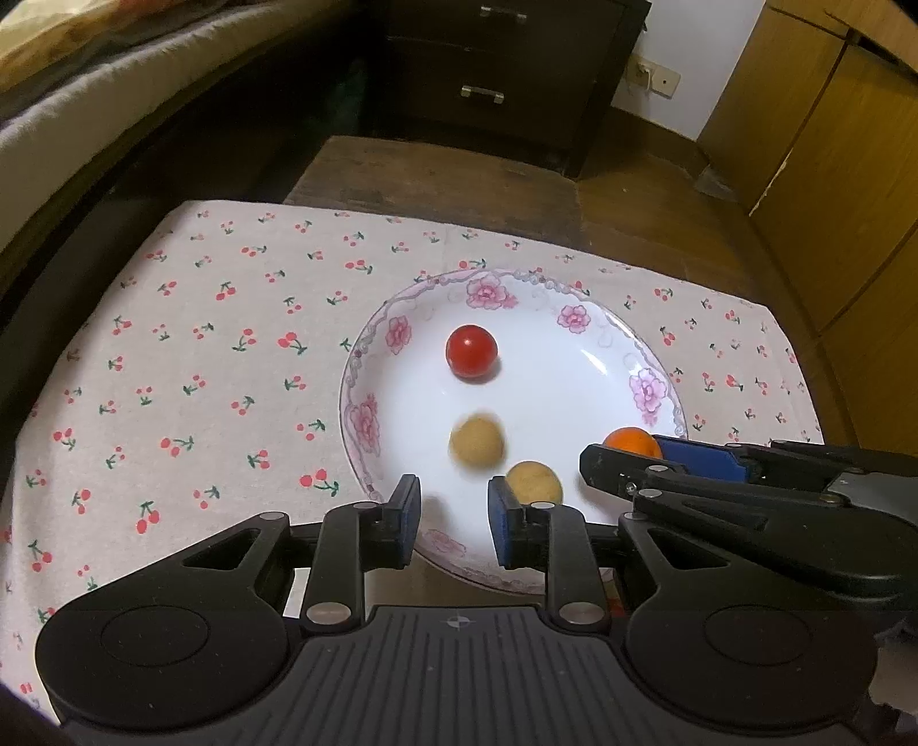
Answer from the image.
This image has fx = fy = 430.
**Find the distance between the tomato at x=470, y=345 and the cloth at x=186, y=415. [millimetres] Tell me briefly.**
About 161 mm apart.

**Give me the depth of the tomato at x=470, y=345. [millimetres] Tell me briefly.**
Roughly 227 mm.

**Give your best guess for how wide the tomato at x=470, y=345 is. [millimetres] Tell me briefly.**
28 mm, roughly.

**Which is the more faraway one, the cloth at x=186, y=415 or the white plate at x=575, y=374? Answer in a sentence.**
The more distant is the white plate.

